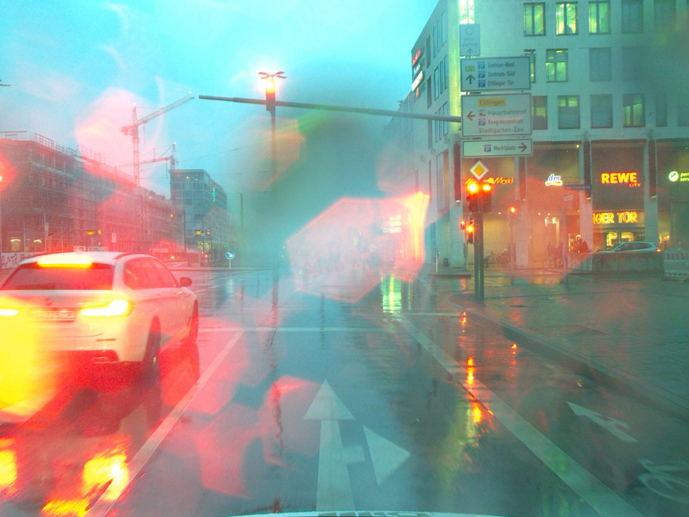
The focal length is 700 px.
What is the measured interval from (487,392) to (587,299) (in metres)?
12.9

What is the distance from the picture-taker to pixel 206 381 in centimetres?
835

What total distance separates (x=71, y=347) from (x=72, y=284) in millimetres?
655

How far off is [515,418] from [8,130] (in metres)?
18.4

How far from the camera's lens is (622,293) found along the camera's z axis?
1990 centimetres

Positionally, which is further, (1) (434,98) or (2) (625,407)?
(1) (434,98)

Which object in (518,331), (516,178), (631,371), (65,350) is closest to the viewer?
(65,350)

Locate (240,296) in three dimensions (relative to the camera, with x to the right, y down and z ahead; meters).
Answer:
(-7.38, 2.54, 49.18)

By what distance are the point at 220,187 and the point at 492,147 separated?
3141cm

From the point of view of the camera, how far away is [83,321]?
765 cm

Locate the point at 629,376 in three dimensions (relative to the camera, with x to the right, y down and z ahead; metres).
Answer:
(3.26, 1.28, 7.98)

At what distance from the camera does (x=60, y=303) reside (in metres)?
7.62

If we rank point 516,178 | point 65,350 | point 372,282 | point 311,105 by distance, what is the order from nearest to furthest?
point 65,350 < point 311,105 < point 516,178 < point 372,282

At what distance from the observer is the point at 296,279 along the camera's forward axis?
49.5 meters

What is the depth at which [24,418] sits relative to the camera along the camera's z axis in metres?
7.28

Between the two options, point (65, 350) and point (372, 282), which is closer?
point (65, 350)

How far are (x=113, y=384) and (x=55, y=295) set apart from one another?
3.73 feet

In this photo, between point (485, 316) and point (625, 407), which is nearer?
point (625, 407)

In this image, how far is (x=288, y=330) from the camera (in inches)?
536

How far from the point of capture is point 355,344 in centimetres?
6642

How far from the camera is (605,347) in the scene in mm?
10072

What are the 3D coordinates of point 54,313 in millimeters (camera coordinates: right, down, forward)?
(-3200, 579, 7625)

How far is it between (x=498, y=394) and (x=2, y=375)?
5.40 meters
